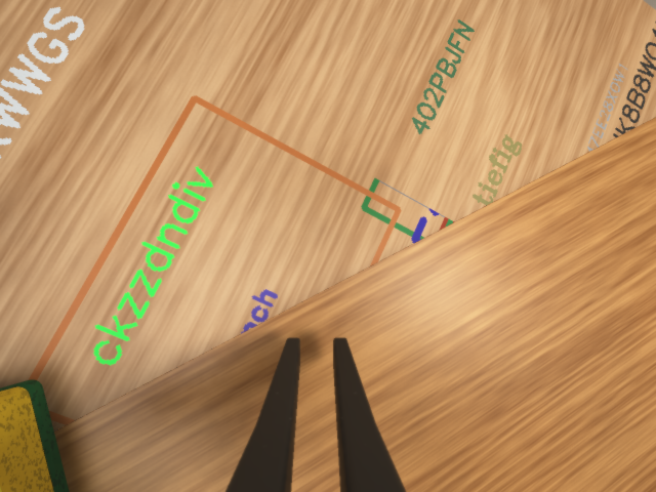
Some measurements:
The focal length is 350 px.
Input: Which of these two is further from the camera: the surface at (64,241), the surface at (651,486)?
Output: The surface at (651,486)
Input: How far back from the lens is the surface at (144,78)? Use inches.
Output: 5 inches
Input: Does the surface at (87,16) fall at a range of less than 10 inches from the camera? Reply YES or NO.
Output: YES
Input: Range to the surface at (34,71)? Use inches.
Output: 5 inches
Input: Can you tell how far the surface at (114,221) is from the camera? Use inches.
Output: 5 inches
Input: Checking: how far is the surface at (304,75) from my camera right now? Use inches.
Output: 6 inches
